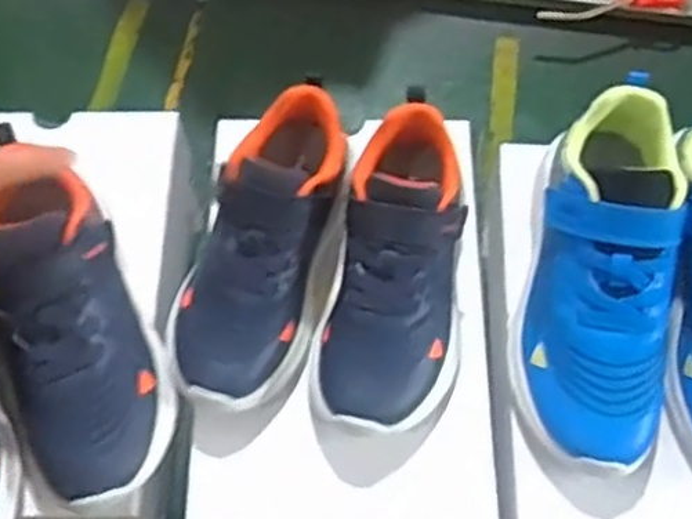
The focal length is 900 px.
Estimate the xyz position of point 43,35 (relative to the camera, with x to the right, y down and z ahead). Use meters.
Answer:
(-0.322, -0.239, 0.966)

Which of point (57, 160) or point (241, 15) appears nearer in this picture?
point (57, 160)

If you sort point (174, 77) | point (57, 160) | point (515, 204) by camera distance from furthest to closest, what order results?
point (174, 77) → point (515, 204) → point (57, 160)

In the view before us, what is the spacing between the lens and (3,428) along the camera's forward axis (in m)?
0.53

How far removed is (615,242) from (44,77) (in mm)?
696

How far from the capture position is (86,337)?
51.3 centimetres

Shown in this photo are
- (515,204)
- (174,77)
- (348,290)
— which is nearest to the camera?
(348,290)

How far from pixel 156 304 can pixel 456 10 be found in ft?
1.43

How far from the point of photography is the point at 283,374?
0.55 meters

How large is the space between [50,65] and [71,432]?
59.4 centimetres

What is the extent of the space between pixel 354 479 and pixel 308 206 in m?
0.16

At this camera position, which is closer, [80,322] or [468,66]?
[80,322]

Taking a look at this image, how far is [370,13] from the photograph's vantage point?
0.87m

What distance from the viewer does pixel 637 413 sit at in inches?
20.41

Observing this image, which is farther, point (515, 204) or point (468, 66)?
point (468, 66)

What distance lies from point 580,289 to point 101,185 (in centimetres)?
32.9

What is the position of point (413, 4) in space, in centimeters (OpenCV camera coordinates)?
(6.5, -24.4, 86.1)

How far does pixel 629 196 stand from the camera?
51.3cm

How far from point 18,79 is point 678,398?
0.75 metres

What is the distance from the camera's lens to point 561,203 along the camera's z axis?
1.770ft

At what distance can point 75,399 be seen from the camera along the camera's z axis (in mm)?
504

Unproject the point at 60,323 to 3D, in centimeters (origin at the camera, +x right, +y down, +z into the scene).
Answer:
(-15.9, 3.6, 50.5)

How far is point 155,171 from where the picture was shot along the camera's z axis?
64.0 centimetres
